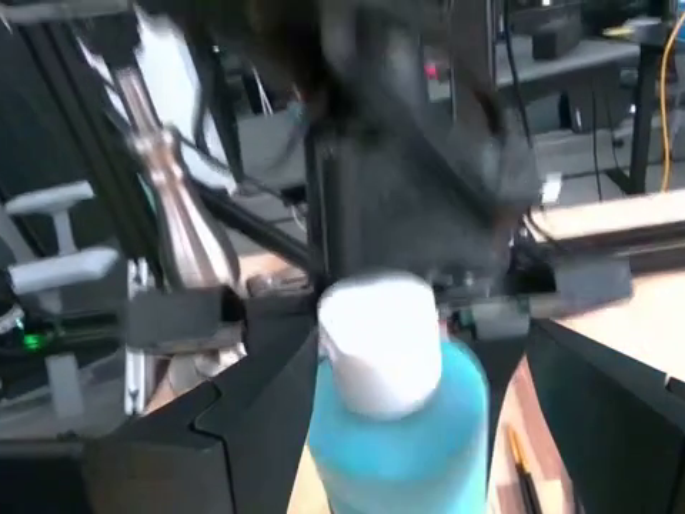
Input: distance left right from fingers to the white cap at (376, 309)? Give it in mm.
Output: Left: 13 mm
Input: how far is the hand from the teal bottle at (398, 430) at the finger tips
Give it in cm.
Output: 2.3 cm
